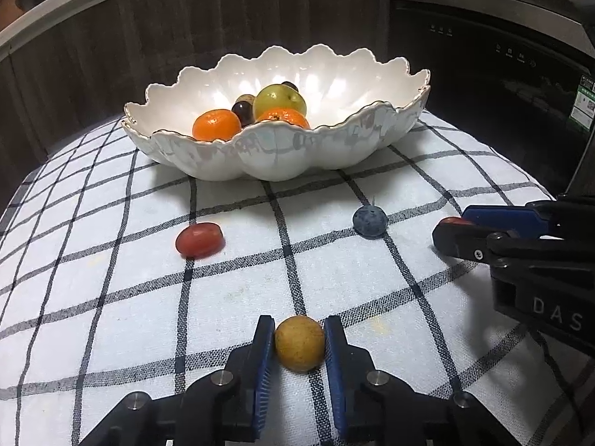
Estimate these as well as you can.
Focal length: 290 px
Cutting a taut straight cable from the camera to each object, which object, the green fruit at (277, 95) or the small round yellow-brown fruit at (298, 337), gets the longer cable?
the green fruit
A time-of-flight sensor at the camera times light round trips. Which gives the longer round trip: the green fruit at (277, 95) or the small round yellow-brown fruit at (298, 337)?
the green fruit
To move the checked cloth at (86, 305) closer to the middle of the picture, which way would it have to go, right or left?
right
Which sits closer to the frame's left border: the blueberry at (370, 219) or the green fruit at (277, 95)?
the green fruit
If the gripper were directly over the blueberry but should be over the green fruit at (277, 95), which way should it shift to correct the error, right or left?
left
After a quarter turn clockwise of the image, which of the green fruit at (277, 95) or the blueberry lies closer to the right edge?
the green fruit
